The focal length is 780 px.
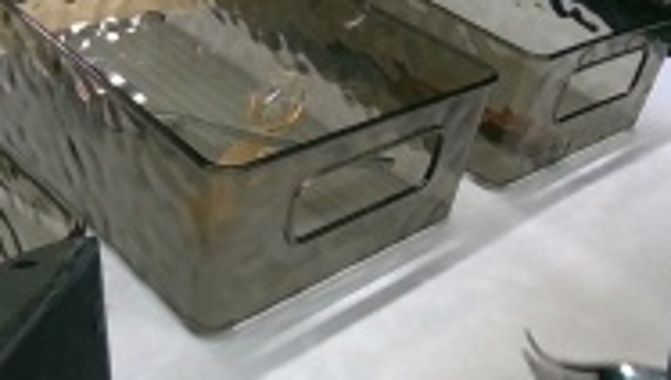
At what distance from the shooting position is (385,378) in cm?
28.5

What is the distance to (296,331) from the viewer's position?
0.297 metres

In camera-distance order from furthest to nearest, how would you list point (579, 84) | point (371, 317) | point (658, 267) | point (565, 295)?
point (579, 84), point (658, 267), point (565, 295), point (371, 317)

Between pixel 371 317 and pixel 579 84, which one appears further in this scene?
pixel 579 84

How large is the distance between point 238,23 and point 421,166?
15.5 centimetres

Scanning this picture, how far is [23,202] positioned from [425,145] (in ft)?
0.583

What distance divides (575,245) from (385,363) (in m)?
0.134

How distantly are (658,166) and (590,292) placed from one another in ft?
0.470

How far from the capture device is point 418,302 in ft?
1.060

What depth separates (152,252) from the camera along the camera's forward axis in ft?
0.954

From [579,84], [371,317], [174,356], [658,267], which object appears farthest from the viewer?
[579,84]

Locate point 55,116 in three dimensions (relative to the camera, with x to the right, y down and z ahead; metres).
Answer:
(-0.112, -0.029, 0.314)

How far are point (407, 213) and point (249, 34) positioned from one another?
169 millimetres

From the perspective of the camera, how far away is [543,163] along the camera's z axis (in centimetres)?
42.3

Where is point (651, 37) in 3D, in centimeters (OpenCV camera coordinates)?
(17.3, -8.3, 43.1)

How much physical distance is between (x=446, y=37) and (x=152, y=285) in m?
0.193

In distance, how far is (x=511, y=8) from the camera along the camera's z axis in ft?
1.767

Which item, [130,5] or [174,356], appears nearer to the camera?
[174,356]

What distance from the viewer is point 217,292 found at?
274mm

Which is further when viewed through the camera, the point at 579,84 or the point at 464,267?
the point at 579,84

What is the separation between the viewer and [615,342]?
322mm

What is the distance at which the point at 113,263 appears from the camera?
1.025ft

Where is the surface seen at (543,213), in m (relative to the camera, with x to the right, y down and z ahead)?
(0.105, 0.012, 0.393)
